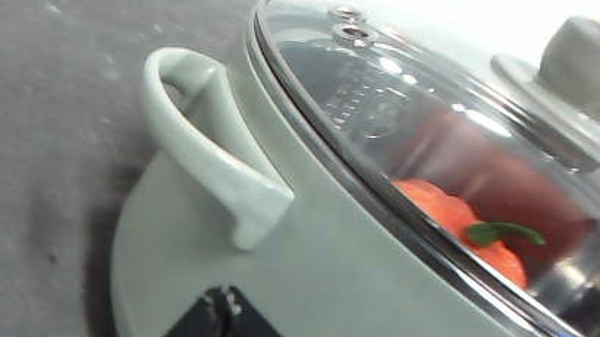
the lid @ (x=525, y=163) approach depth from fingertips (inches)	7.5
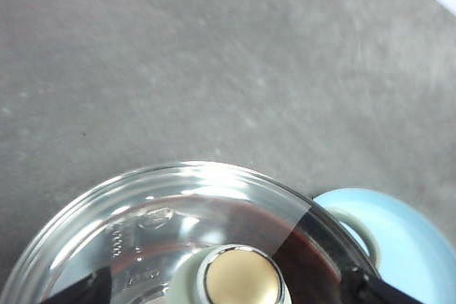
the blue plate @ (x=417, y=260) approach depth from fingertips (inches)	12.4
